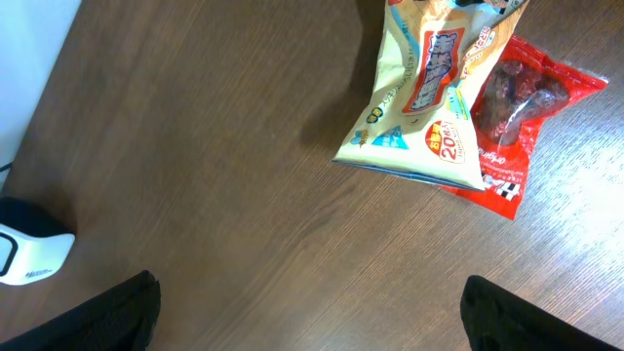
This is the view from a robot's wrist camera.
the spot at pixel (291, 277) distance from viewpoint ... 0.410 m
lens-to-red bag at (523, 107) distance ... 0.285 m
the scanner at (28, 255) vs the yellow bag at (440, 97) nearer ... the yellow bag
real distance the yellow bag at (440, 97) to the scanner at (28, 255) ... 0.538 m
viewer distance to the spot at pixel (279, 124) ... 0.381 m
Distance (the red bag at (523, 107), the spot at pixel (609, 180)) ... 0.138 m
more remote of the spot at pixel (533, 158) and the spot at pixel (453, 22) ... the spot at pixel (533, 158)
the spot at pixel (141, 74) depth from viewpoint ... 0.407 m
